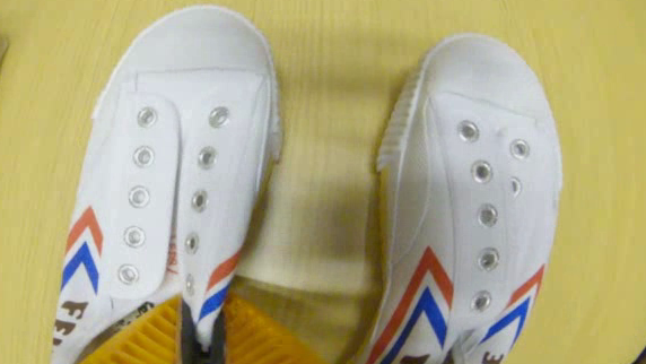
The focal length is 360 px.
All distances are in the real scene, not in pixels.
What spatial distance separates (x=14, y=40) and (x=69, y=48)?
0.211 ft

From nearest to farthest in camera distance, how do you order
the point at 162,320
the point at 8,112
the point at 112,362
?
the point at 112,362, the point at 162,320, the point at 8,112

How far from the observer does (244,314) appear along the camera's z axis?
12.6cm

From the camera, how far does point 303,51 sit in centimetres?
19.1

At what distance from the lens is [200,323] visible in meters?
0.12

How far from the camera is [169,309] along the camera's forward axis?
12.0cm

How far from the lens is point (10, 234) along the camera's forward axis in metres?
0.16

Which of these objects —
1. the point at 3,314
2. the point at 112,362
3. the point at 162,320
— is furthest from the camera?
the point at 3,314

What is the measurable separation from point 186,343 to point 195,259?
0.120 feet

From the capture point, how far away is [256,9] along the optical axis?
0.635 feet

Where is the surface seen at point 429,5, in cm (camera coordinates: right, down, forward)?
(7.7, -12.1, 20.0)

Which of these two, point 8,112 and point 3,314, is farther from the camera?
point 8,112

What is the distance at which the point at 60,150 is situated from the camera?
0.566 ft

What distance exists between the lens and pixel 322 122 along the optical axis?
0.18 metres

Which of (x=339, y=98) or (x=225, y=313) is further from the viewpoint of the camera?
(x=339, y=98)

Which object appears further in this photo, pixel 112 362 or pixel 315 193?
pixel 315 193

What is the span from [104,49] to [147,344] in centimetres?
19.9

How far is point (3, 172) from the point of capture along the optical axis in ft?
0.54

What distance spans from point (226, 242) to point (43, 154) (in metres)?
0.14

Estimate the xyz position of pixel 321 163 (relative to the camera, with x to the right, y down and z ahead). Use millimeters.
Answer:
(-1, -10, 182)

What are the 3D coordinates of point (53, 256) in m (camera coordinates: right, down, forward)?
(-0.147, 0.055, 0.162)

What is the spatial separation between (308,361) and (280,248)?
81mm
